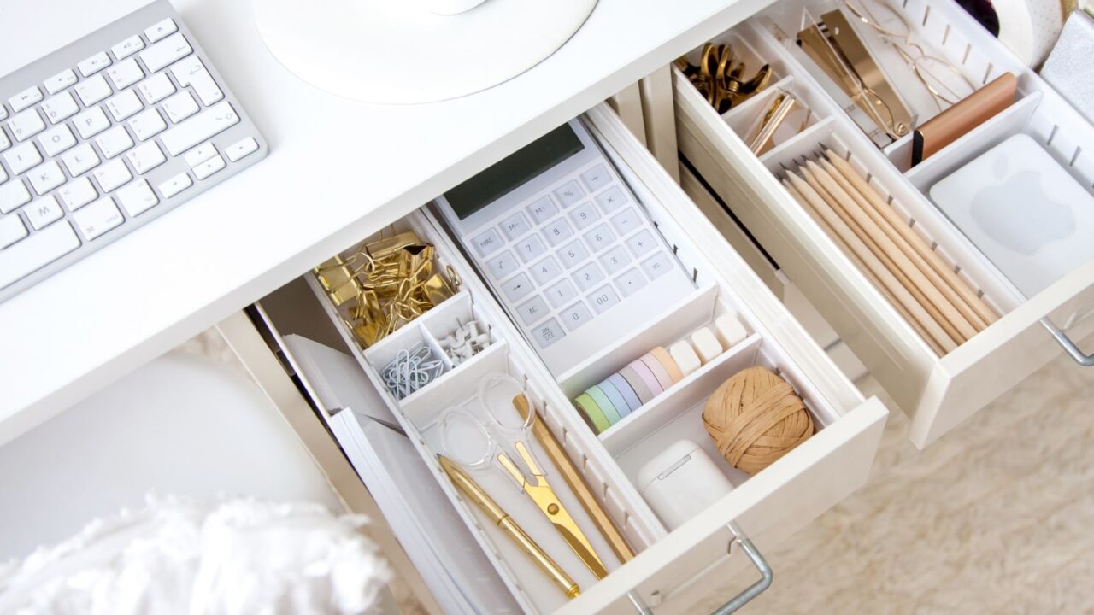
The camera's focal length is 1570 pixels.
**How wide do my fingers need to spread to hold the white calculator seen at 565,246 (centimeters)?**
11.6

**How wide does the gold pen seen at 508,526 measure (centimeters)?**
1.0

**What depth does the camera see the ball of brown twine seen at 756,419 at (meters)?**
0.981

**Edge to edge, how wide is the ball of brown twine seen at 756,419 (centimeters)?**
6.9

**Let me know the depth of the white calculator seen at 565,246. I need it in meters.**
1.075

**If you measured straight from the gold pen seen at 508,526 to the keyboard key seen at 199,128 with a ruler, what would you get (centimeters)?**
31.9

